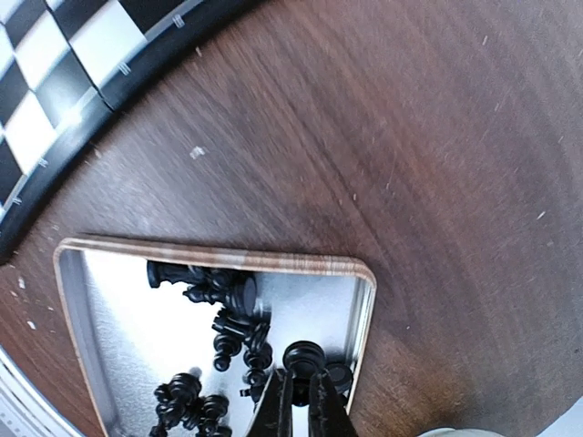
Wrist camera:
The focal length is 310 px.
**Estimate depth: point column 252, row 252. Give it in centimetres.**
14.4 centimetres

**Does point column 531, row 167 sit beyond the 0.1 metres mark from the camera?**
Yes

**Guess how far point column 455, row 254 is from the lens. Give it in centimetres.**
14.9 centimetres

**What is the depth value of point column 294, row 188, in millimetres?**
141 millimetres

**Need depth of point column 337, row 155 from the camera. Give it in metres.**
0.138 metres

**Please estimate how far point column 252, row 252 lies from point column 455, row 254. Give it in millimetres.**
105 millimetres

